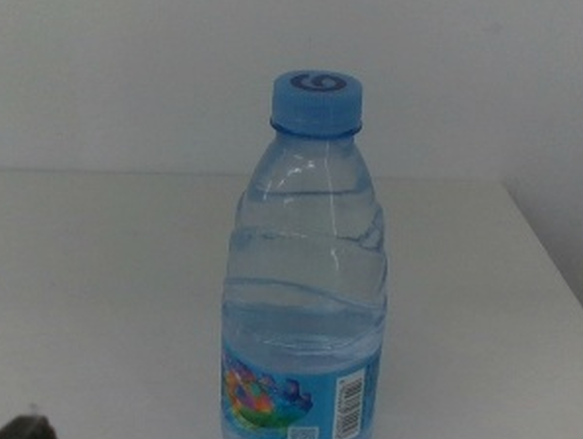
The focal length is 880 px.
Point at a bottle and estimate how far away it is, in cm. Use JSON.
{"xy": [308, 263], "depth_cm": 32.3}
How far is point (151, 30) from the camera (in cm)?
58.2
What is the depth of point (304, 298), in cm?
32.6
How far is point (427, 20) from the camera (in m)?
0.587
